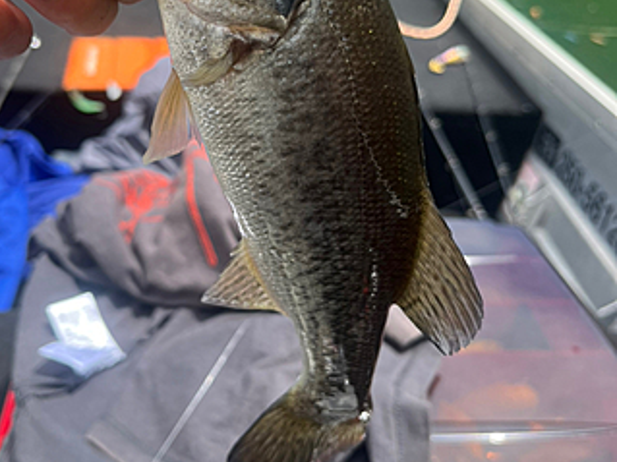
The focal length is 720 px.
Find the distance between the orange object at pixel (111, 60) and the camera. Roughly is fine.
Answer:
97cm.
